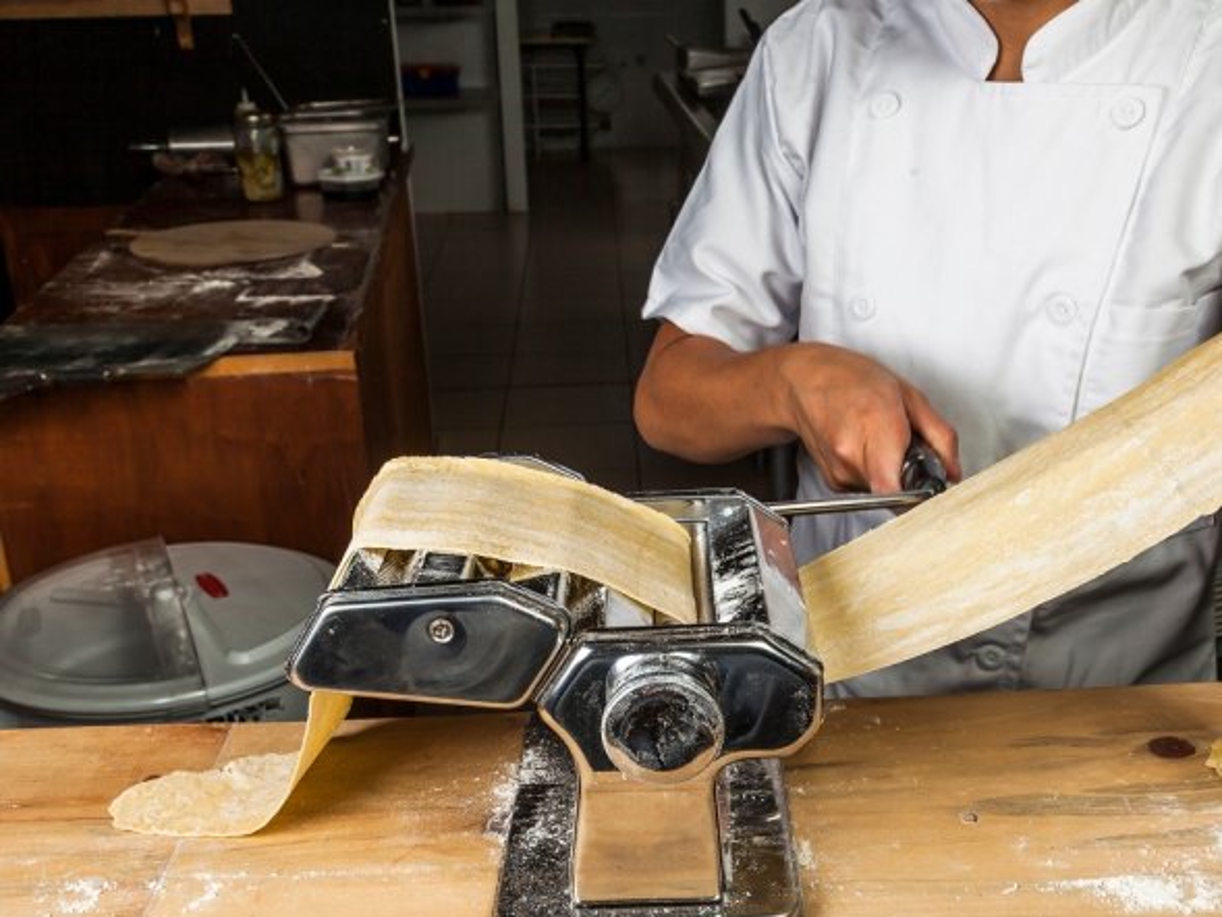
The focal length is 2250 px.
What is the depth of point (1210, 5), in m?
1.483
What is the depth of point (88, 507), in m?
2.097
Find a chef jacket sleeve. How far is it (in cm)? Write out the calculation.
Location: (739, 231)
Edges: (718, 339), (772, 36)
Apparent size = √((772 - 718)² + (339 - 36)²) = 308 px
Physical size ≈ 21.5 cm
Depth = focal length × physical size / apparent size = 2250 × 21.5 / 308 = 157.1 cm
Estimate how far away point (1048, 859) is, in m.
1.255
